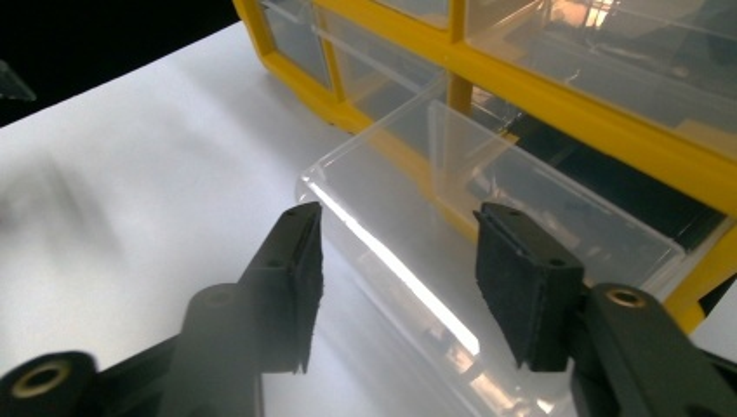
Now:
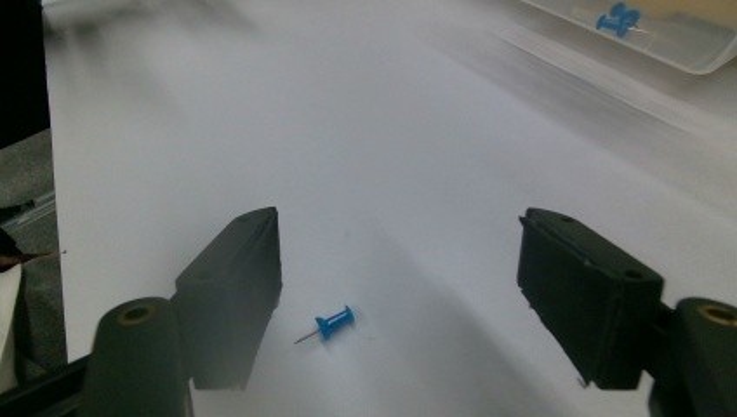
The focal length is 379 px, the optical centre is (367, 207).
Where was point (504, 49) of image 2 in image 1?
[359, 306]
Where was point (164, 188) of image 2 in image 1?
out of view
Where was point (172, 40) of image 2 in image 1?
[31, 270]
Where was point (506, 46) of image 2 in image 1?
[361, 300]
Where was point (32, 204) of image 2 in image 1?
out of view
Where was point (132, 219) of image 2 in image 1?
out of view
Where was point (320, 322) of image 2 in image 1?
out of view
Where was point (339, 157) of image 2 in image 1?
out of view
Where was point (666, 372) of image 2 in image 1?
on the gripper
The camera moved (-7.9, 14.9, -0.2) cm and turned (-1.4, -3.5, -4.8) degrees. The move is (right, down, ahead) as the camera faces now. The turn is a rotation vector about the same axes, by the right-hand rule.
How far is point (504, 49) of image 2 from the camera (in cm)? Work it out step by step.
Match in image 1: (359, 306)
Lens distortion: small
Without the rotation = (359, 306) rotated by (1.4, 3.5, 4.8) degrees = (374, 296)
Disparity in y = 296 - 49 = 247 px
Pixels from centre = 296 - 207 = 89 px
Depth = (focal length * move down - pixels from centre * move ahead) / disparity = (379 * 14.9 - 89 * (-0.2)) / 247 = (5647.1 - (-17.8)) / 247 = 5664.9 / 247 = 22.9 cm
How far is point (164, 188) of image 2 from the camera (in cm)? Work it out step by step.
Match in image 1: out of view, so can't triangulate
Estimated depth ~ 19.6 cm
